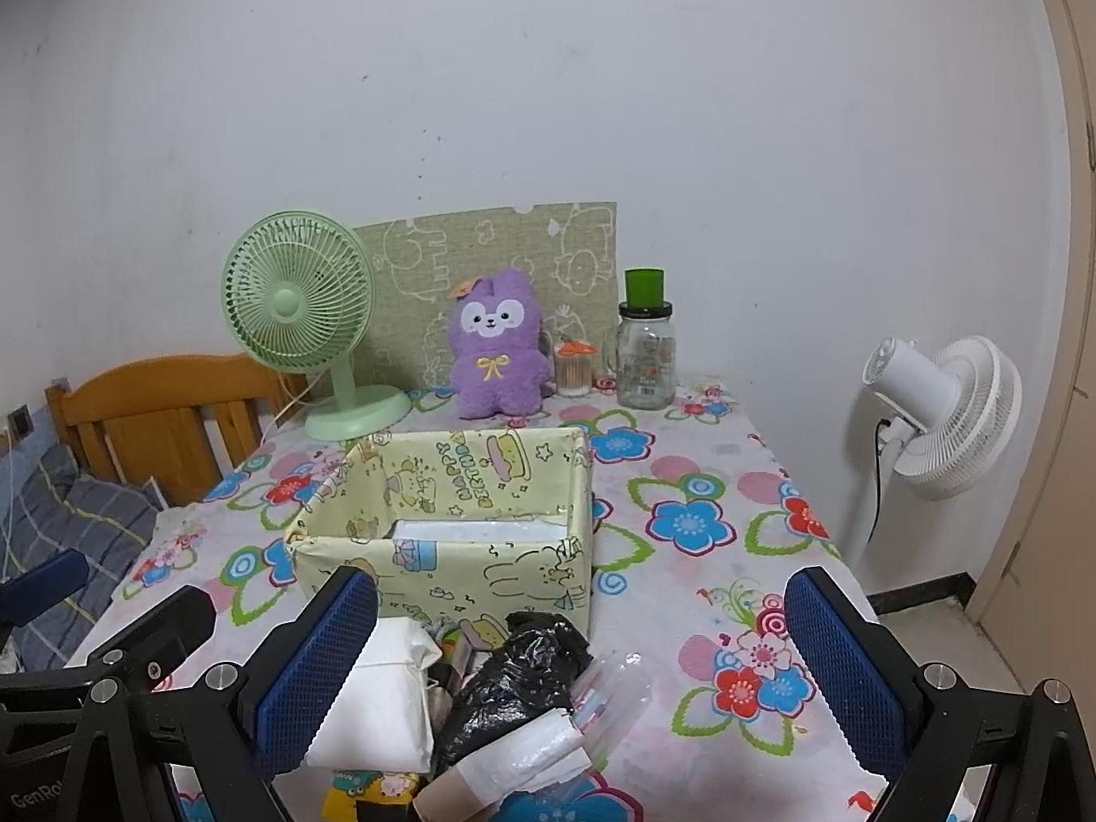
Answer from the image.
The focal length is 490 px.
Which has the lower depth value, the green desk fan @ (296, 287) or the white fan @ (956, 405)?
The green desk fan, it seems.
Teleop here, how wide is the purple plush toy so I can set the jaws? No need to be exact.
It measures about 5 inches.
